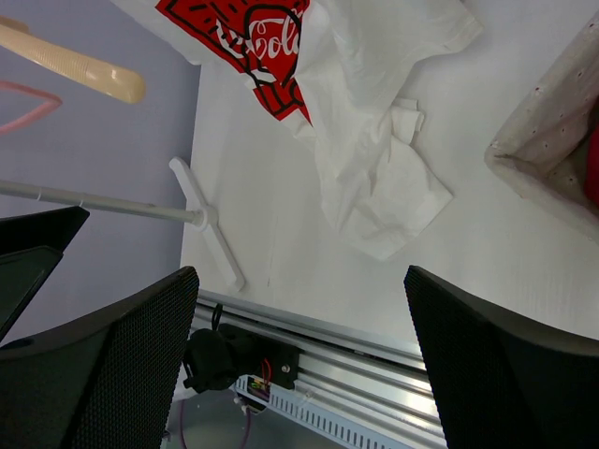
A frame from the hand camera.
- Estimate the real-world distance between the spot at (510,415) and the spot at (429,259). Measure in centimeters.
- Approximately 41.9 cm.
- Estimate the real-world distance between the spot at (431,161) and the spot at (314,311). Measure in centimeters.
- Approximately 28.9 cm.
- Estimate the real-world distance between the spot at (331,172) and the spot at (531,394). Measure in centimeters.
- Approximately 49.4 cm.
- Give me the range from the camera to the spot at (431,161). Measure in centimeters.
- Approximately 48.4 cm.
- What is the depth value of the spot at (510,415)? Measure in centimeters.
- 7.5 cm.
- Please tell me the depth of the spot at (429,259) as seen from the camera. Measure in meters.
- Its depth is about 0.477 m.
